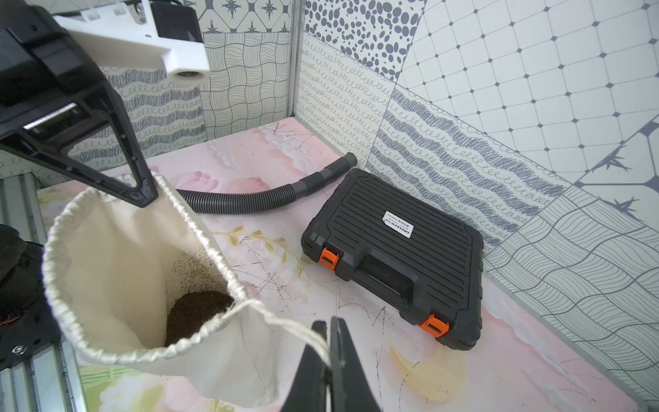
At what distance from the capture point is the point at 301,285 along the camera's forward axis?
0.48m

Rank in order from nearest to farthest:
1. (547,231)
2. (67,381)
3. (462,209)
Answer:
(67,381)
(547,231)
(462,209)

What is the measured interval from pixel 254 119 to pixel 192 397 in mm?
763

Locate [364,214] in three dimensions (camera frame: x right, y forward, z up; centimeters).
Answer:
(8.7, 53.2, -2.8)

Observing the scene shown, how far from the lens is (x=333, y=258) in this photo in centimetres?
46.2

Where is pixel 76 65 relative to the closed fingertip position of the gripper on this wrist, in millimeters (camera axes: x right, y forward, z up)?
(-141, 34, 121)

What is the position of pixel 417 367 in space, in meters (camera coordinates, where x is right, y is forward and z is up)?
(0.166, 0.421, -0.283)

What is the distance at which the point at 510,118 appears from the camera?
45.8cm

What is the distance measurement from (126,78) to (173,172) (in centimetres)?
21.9

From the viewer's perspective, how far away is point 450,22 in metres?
0.47

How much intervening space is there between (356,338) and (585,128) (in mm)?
523

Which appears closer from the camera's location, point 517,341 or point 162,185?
point 162,185

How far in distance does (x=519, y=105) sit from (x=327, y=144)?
539 millimetres

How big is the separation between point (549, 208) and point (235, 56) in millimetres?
857

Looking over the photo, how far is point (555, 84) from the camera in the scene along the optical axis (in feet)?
1.30

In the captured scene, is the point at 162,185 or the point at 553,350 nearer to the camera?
the point at 162,185

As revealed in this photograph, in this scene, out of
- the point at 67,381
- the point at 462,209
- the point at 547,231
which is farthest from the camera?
the point at 462,209

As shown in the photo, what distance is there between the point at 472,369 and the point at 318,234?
0.38 m

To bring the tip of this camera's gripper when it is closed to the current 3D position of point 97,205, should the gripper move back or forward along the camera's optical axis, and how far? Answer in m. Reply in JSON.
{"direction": "forward", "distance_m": 0.079}

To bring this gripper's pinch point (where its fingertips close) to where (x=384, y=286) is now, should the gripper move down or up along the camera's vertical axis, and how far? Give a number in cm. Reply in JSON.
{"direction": "down", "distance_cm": 10.7}

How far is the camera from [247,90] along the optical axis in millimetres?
771

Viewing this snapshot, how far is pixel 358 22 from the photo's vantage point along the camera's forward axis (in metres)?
0.61

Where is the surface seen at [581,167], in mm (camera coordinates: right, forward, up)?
(457, 412, 55)

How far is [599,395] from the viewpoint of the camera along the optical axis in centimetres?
45.1

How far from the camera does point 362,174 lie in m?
0.62

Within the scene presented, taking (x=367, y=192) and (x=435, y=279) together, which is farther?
(x=367, y=192)

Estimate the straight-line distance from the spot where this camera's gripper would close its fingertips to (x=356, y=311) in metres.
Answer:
0.41
